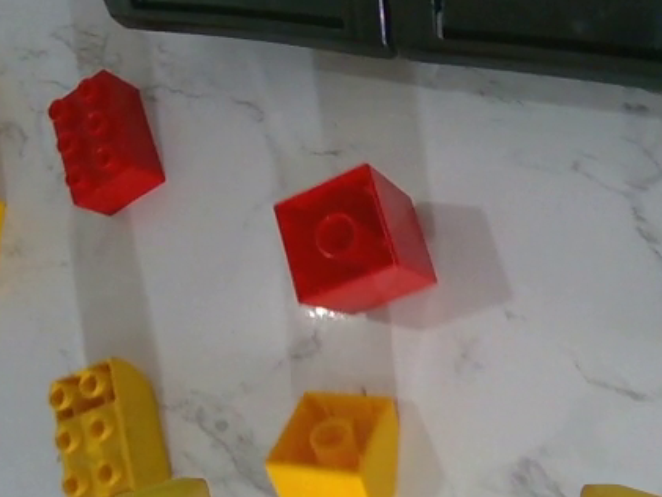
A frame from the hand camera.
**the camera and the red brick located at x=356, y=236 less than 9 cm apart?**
no

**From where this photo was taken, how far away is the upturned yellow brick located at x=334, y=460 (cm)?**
Estimated at 17.8 cm.

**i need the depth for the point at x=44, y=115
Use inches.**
It's roughly 11.9 in from the lens.

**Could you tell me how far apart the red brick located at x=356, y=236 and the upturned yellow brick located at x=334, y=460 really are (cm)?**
Close to 6.5 cm.

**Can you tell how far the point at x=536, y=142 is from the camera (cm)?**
Roughly 19.6 cm from the viewpoint.

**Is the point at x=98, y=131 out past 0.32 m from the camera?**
no

